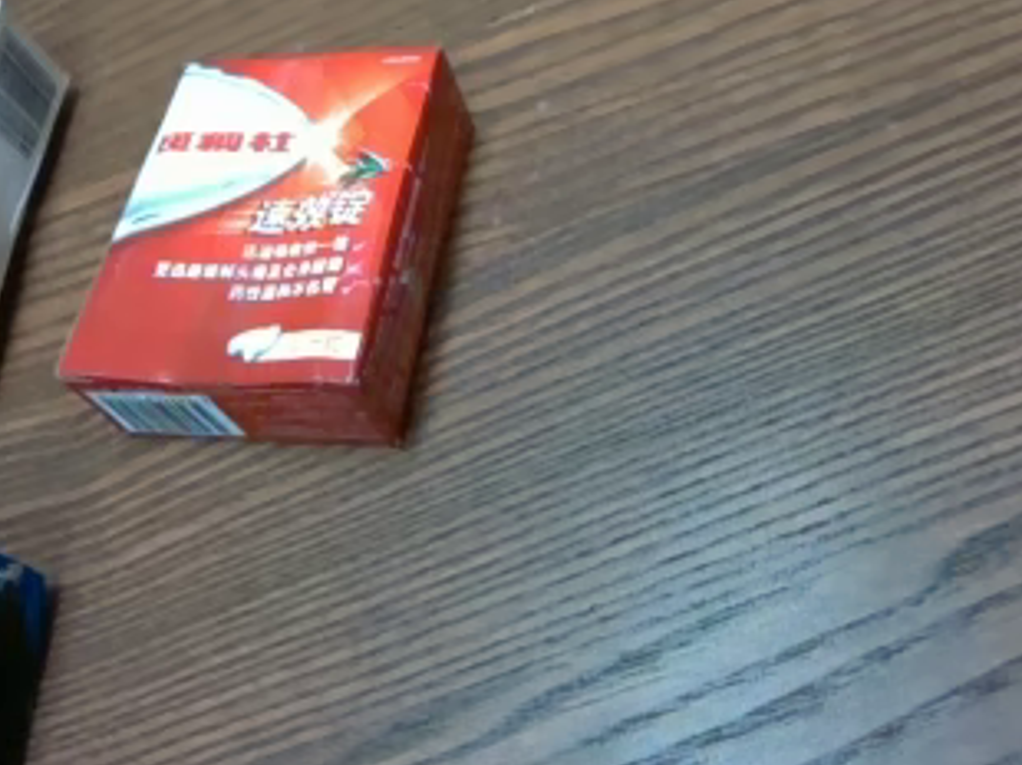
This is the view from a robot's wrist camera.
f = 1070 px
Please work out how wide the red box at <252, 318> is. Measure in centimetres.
About 7.4 cm across.
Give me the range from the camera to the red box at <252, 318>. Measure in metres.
Maybe 0.218 m.
